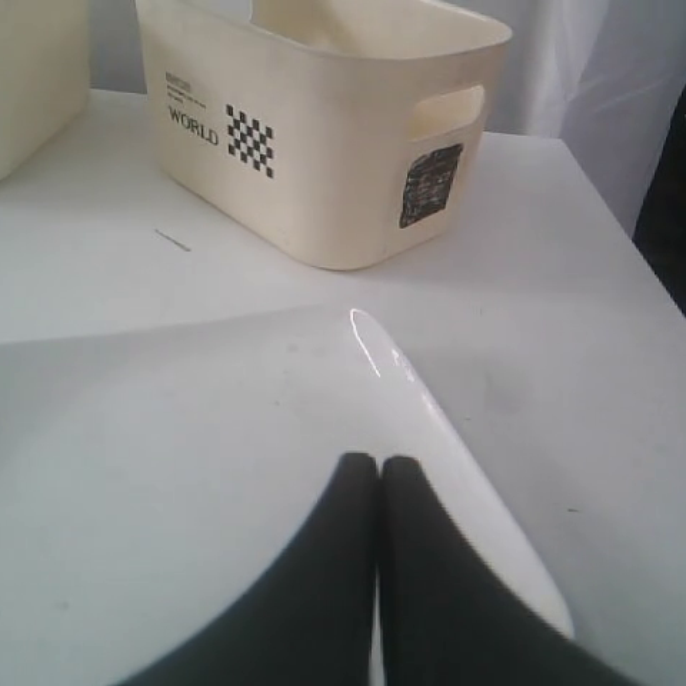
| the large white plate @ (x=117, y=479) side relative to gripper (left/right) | left |
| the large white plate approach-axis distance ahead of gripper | 16.8 cm |
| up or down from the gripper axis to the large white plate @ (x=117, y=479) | down |
